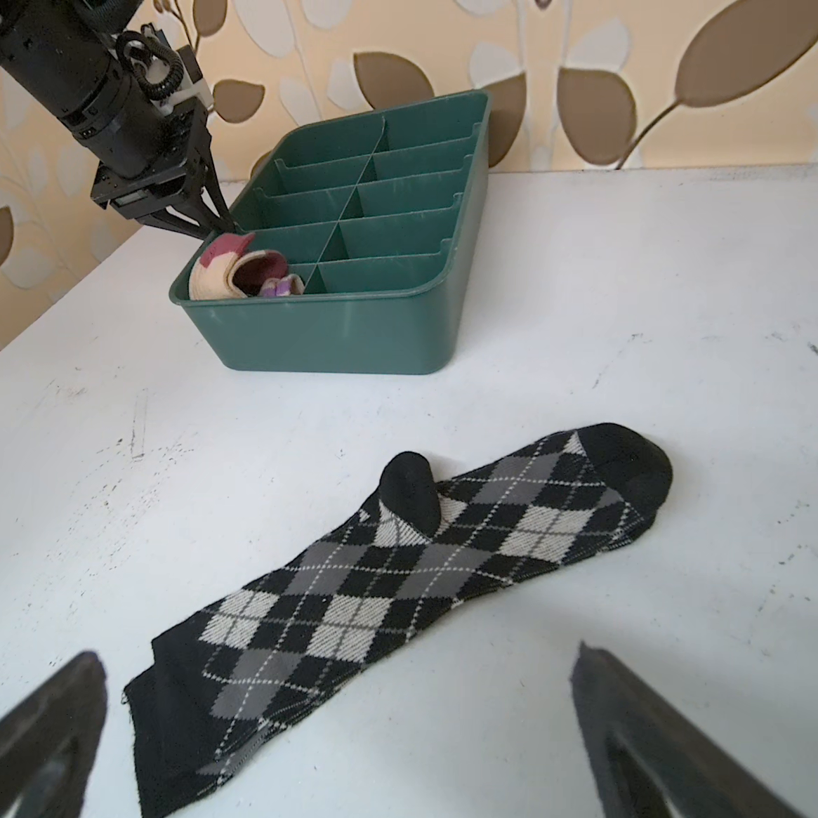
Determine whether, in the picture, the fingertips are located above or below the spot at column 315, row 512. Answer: below
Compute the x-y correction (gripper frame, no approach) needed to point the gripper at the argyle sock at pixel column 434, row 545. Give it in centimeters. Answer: right: 5.5, then down: 9.9
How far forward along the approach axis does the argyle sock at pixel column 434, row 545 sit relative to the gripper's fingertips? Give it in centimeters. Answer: 14.6
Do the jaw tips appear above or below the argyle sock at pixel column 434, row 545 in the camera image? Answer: below
